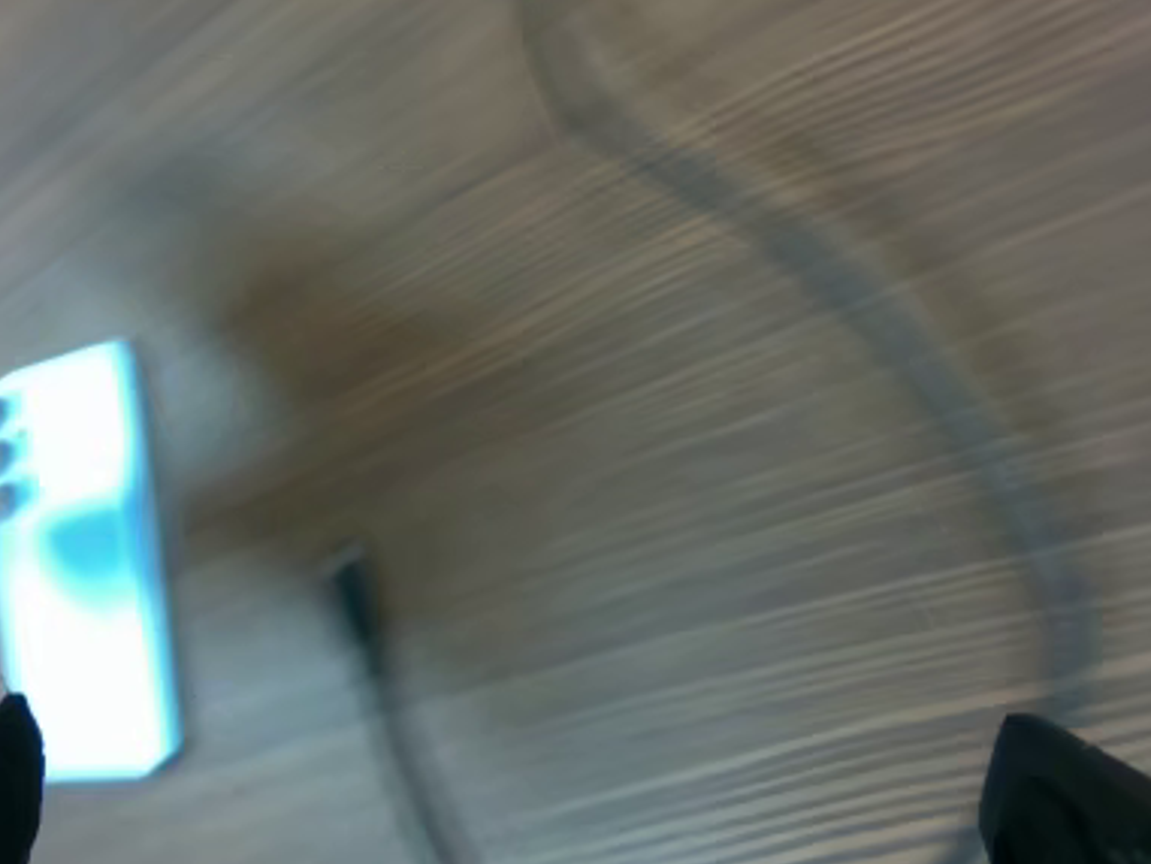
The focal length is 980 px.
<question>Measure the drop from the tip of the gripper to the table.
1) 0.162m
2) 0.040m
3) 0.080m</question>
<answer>1</answer>
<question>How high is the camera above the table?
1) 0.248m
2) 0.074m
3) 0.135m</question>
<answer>1</answer>
